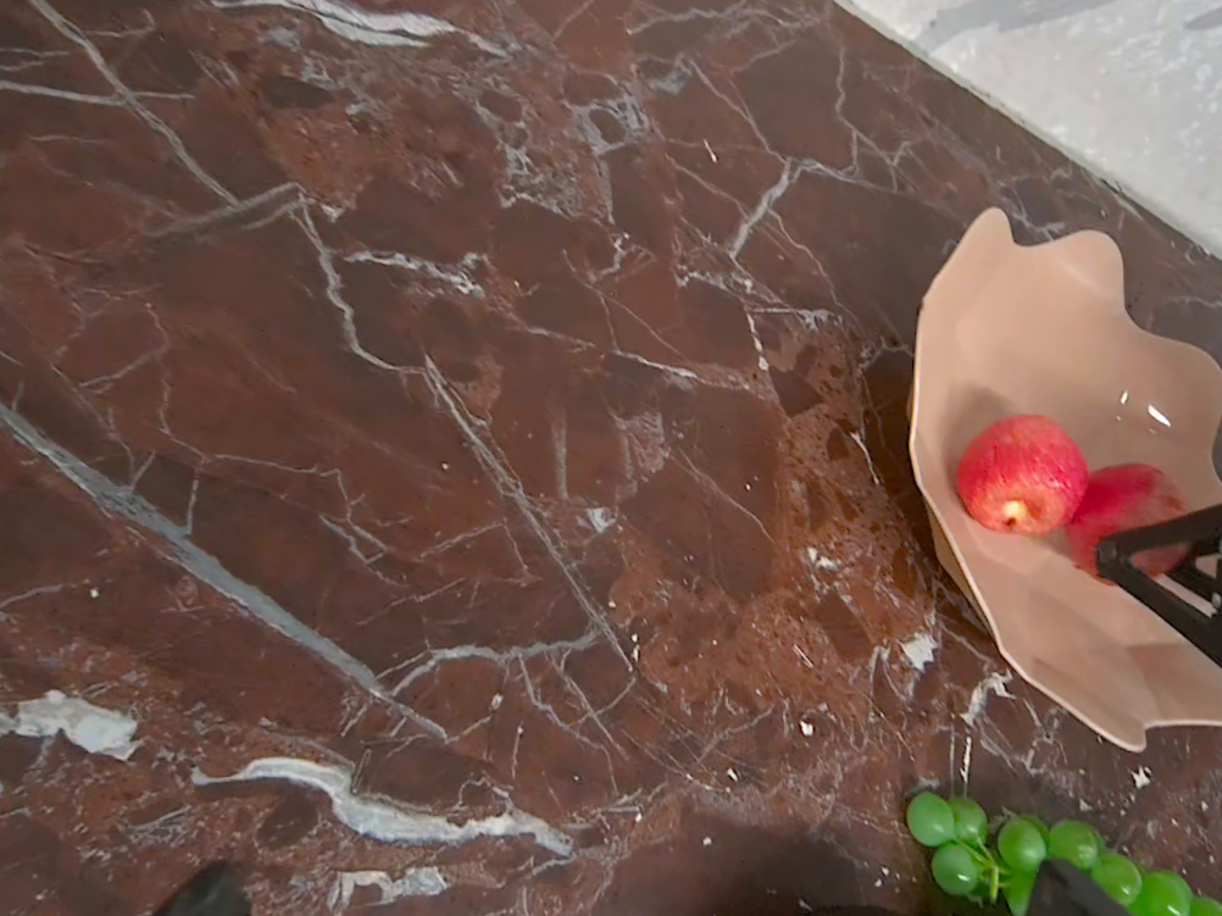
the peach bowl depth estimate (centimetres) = 46
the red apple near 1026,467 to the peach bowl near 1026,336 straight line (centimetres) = 10
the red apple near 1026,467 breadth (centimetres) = 6
